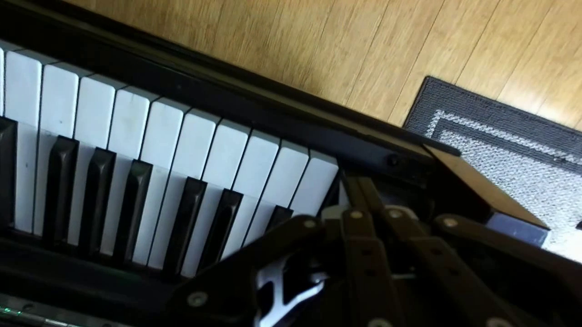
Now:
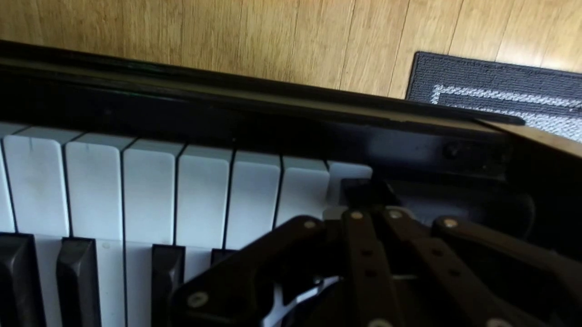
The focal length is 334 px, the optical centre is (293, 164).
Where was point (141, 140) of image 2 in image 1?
[195, 109]
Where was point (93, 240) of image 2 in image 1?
[152, 165]
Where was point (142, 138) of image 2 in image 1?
[195, 107]
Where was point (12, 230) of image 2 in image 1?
[105, 147]
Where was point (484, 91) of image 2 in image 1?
[480, 125]
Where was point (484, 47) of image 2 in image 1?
[489, 85]
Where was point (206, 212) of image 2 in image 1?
[225, 164]
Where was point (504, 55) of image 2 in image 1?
[505, 96]
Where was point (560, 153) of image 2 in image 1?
[455, 176]
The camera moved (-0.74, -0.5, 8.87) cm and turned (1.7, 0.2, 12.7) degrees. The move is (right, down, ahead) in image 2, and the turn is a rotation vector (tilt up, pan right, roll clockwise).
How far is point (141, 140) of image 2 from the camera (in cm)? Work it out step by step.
Same point in image 1: (195, 109)
Lens distortion: small
With the camera's turn undone = (195, 109) rotated by (-1.7, -0.2, -12.7) degrees = (185, 142)
Shift in x = 185 − 141 = 44 px
Pixels from centre = 185 − 293 = -108 px
Depth = (focal length × move right − pixels from centre × move ahead) ÷ shift = (334 × (-0.74) − (-108) × 8.87) ÷ 44 = (-247.16 − (-957.96)) ÷ 44 = 710.8 ÷ 44 = 16.2 cm
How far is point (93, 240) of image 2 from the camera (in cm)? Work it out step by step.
Same point in image 1: (152, 165)
Lens distortion: small
With the camera's turn undone = (152, 165) rotated by (-1.7, -0.2, -12.7) degrees = (155, 206)
Shift in x = 155 − 93 = 62 px
Pixels from centre = 155 − 293 = -138 px
Depth = (focal length × move right − pixels from centre × move ahead) ÷ shift = (334 × (-0.74) − (-138) × 8.87) ÷ 62 = (-247.16 − (-1224.06)) ÷ 62 = 976.9 ÷ 62 = 15.8 cm
